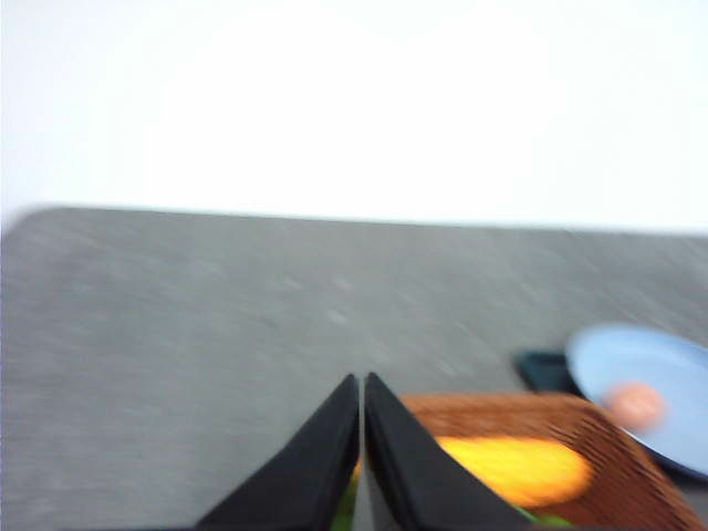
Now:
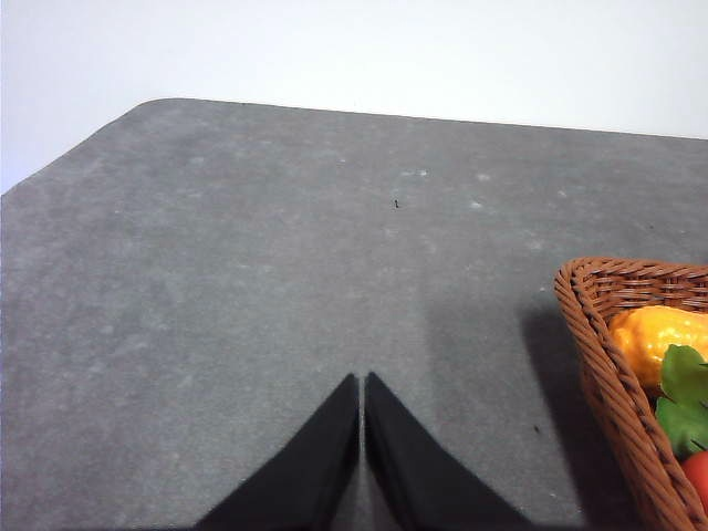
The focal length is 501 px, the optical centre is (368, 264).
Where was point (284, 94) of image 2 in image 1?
[164, 202]
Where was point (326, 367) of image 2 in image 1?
[201, 506]
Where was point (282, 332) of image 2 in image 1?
[163, 475]
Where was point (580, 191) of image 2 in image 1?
[420, 295]
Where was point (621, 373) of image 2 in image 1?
hidden
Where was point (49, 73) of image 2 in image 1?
out of view
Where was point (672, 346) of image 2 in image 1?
hidden
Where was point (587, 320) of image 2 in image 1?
hidden
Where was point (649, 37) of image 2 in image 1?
[473, 155]
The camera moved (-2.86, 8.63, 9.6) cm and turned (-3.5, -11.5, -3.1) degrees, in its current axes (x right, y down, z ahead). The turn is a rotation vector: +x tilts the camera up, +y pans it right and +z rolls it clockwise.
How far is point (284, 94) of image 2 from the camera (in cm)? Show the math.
In image 1: (164, 202)
Lens distortion: small
Without the rotation = (164, 202) rotated by (3.5, 11.5, 3.1) degrees = (277, 167)
Shift in y = 167 - 94 = 73 px
Pixels from centre = 167 - 264 = -97 px
Depth = (focal length · move down - pixels from centre · move ahead) / shift = (501 · 8.63 - (-97) · 9.6) / 73 = (4323.63 - (-931.2)) / 73 = 5254.83 / 73 = 72.0 cm
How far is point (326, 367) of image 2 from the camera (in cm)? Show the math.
In image 1: (201, 506)
Lens distortion: small
Without the rotation = (201, 506) rotated by (3.5, 11.5, 3.1) degrees = (299, 453)
Shift in y = 453 - 367 = 86 px
Pixels from centre = 453 - 264 = 189 px
Depth = (focal length · move down - pixels from centre · move ahead) / shift = (501 · 8.63 - 189 · 9.6) / 86 = (4323.63 - 1814.4) / 86 = 2509.23 / 86 = 29.2 cm
